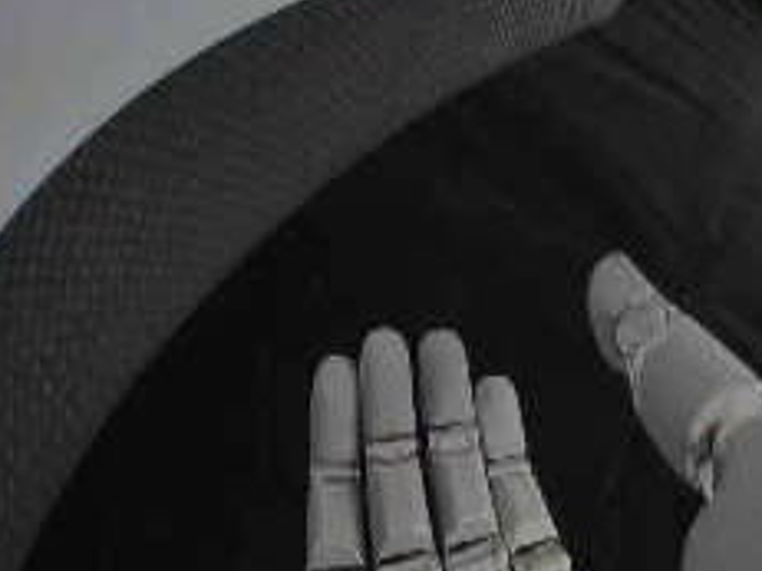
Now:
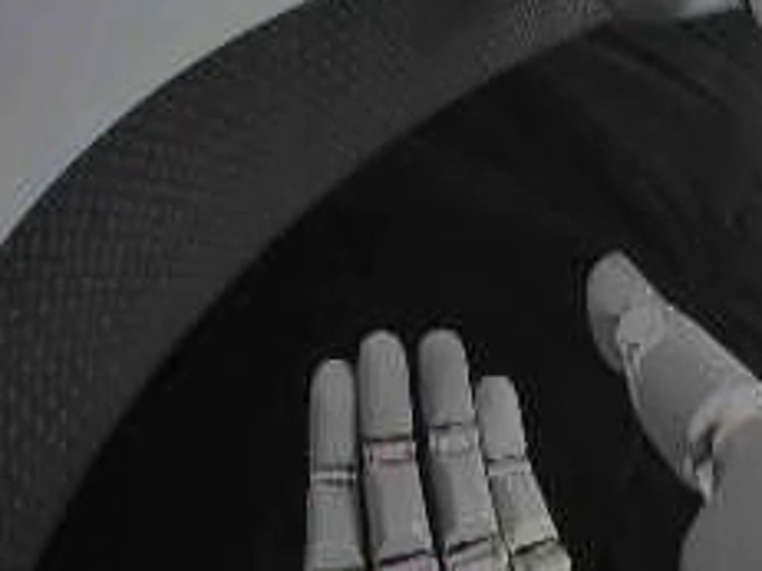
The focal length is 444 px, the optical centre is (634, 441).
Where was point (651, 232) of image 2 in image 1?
[642, 235]
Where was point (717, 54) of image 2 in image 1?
[704, 59]
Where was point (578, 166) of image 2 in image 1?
[564, 171]
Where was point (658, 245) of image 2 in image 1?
[651, 248]
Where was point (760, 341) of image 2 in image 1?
[746, 346]
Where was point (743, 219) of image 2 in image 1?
[730, 224]
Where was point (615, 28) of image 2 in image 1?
[599, 32]
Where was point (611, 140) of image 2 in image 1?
[597, 145]
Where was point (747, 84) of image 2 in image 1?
[734, 89]
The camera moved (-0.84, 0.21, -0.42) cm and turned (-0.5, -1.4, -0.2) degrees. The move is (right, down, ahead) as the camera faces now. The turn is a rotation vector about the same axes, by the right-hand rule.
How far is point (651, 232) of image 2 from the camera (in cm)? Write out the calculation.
Match in image 1: (642, 235)
Lens distortion: too large to triangulate
Estimated depth ~ 96.8 cm
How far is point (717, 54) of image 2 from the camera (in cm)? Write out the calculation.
Match in image 1: (704, 59)
Lens distortion: too large to triangulate
Estimated depth ~ 141.6 cm
